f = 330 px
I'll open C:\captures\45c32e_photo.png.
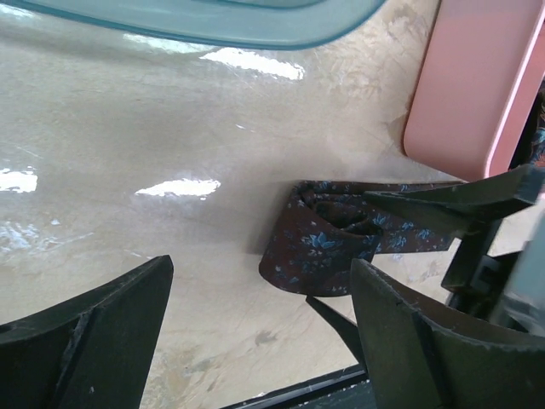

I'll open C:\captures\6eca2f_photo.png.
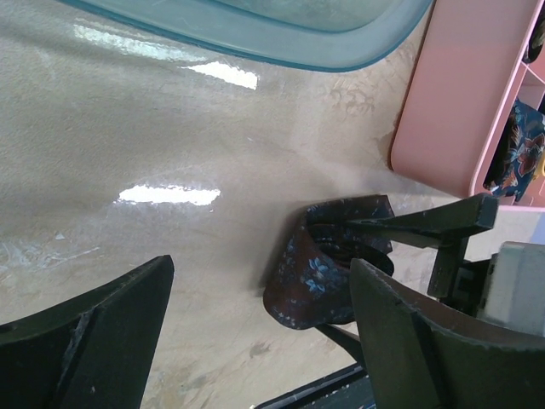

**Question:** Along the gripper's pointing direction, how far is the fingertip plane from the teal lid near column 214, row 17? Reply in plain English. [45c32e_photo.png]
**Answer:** About 45 mm along the axis.

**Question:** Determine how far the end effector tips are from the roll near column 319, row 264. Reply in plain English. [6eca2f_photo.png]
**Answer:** 83 mm in a straight line.

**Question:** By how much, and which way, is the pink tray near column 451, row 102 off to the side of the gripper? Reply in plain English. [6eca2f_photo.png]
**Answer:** 144 mm right to line up with the pink tray near column 451, row 102.

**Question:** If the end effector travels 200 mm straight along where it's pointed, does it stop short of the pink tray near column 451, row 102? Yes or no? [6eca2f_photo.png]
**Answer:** no

